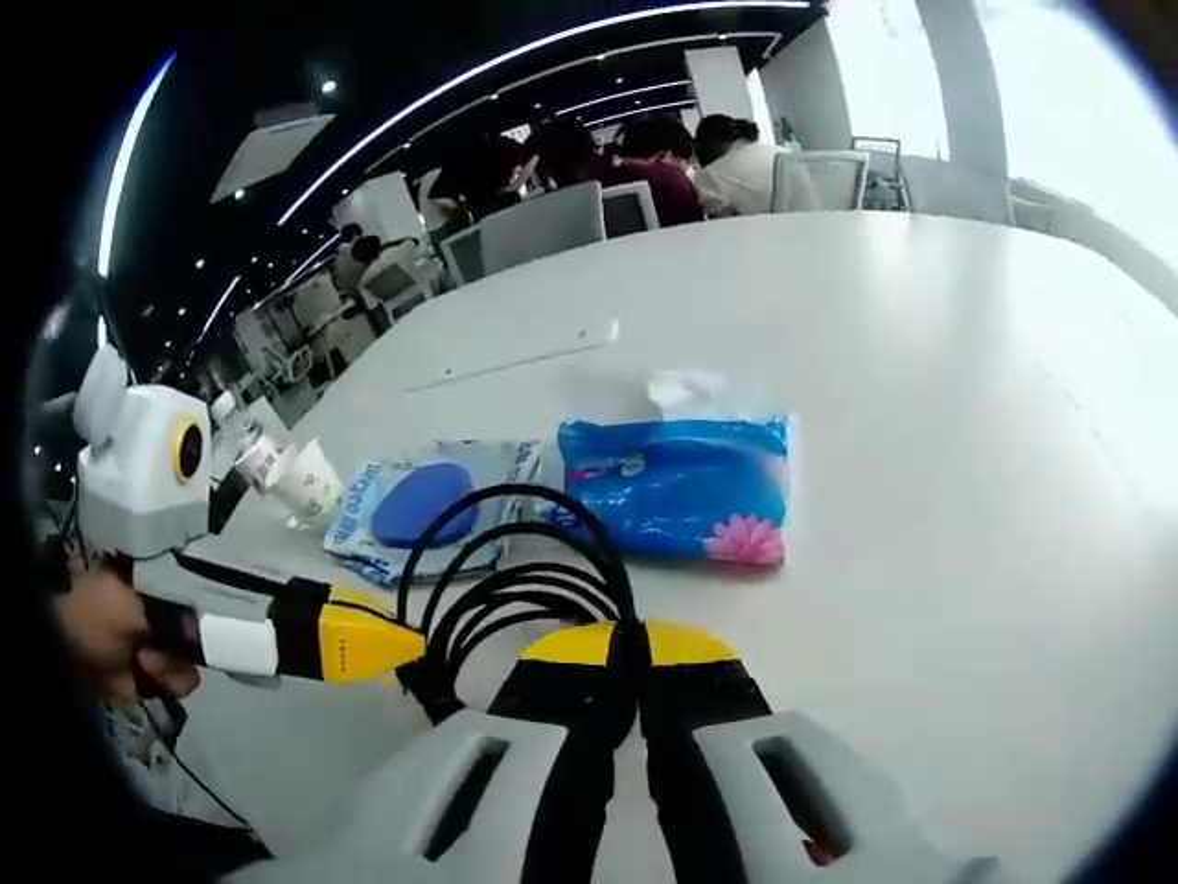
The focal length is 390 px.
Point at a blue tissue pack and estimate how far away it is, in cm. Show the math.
Position in the image: (680, 487)
Opposite edges: (673, 420), (673, 560)
Size in pixels = 560 − 420 = 140 px
Real size ≈ 7.2 cm
Depth = focal length × real size ÷ size in pixels = 390 × 7.2 ÷ 140 = 20.1 cm
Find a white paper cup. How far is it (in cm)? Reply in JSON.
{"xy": [308, 483], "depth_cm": 27.7}
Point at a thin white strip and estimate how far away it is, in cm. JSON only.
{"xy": [516, 361], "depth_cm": 46.1}
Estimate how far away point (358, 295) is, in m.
2.626
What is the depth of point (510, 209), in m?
1.040
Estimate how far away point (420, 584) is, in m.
0.235
